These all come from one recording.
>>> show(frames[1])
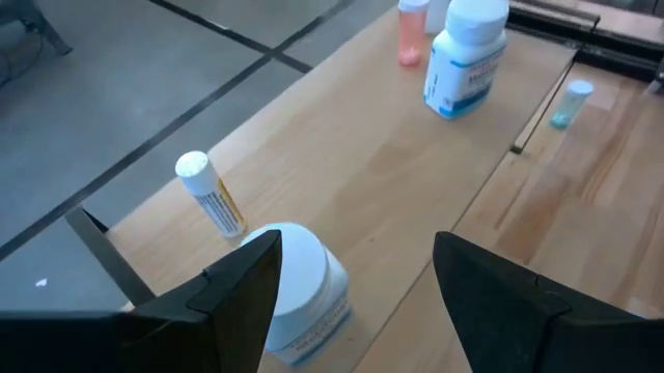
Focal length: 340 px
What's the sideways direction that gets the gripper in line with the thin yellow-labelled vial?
left

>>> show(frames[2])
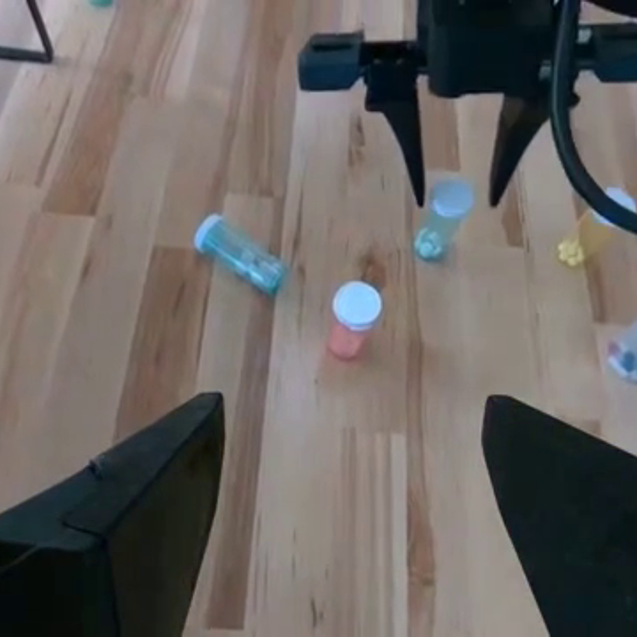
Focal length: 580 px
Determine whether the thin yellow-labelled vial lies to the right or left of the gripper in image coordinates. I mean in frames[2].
right

